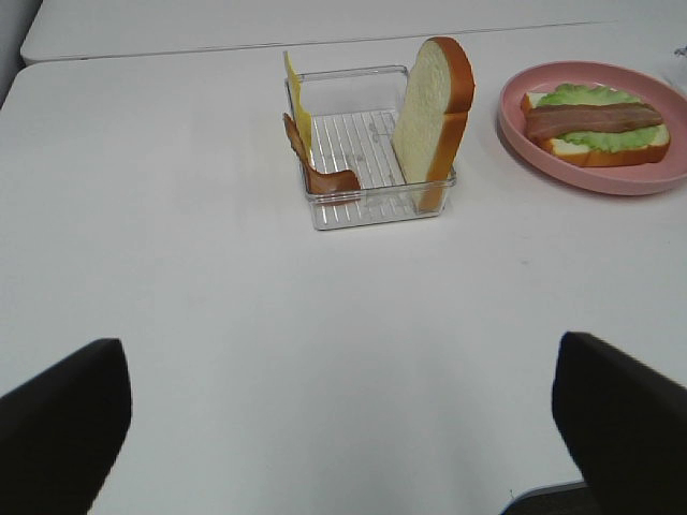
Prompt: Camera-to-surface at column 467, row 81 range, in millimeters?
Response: 401

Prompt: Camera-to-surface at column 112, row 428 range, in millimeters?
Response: 111

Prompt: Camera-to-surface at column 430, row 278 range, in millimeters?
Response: 446

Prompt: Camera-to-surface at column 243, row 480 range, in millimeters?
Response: 338

